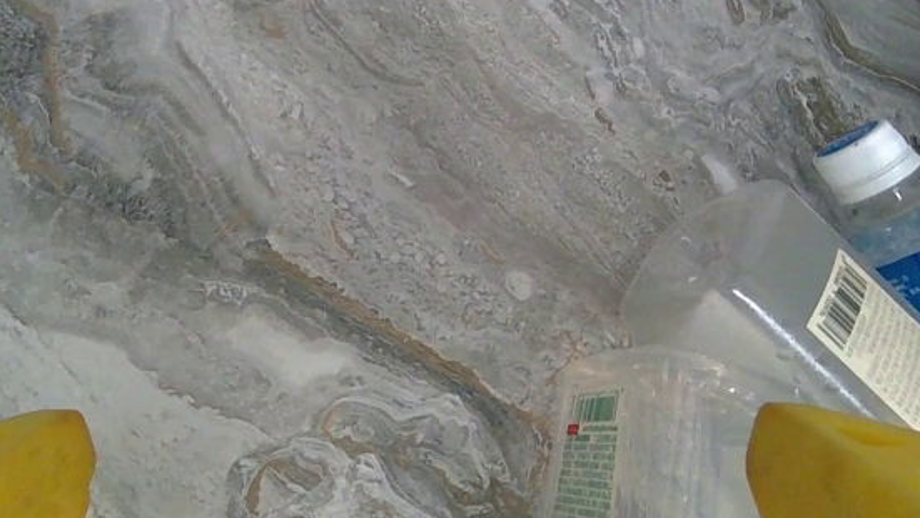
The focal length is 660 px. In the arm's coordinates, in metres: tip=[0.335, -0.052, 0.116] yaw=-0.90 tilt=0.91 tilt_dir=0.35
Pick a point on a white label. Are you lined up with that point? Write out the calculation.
White label: pixel (860, 321)
Going straight down, the gripper lands at: (279, 459)
Offset right in the picture ~ 0.156 m
Offset up in the picture ~ 0.038 m
Picture right, in the arm's axes = (cos(yaw), sin(yaw)) = (cos(-0.90), sin(-0.90)) = (0.622, -0.783)
Picture up, in the arm's axes = (-sin(yaw), cos(yaw)) = (0.783, 0.622)
Move = offset right * picture right + offset up * picture up = 0.156 * (0.622, -0.783) + 0.038 * (0.783, 0.622) = (0.127, -0.099) m
Target = tip + move = (0.335, -0.052) + (0.127, -0.099) = (0.462, -0.151) m
Length of the move = sqrt(0.127**2 + (-0.099)**2) = 0.161 m
Lined up (within 0.02 m)? 0.161 >= 0.02, so no
